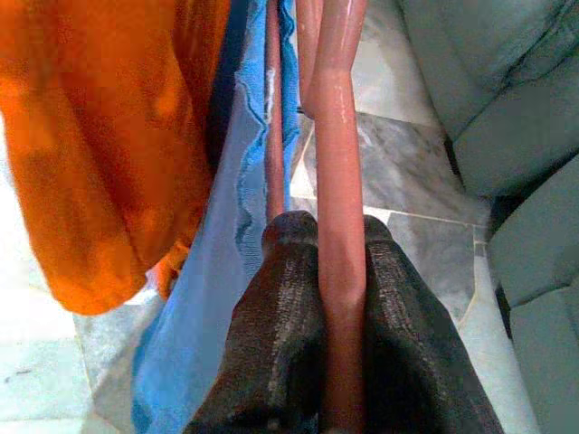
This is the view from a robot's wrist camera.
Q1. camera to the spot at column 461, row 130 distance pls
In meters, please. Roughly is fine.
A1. 0.92m

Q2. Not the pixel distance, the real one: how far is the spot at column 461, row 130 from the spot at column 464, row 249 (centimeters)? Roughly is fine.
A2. 30cm

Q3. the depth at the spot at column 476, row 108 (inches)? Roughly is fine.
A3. 34in

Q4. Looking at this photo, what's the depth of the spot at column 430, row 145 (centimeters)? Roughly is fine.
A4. 101cm

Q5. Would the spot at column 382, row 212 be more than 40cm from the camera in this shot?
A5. yes

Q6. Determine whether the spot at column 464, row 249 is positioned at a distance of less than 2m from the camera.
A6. yes

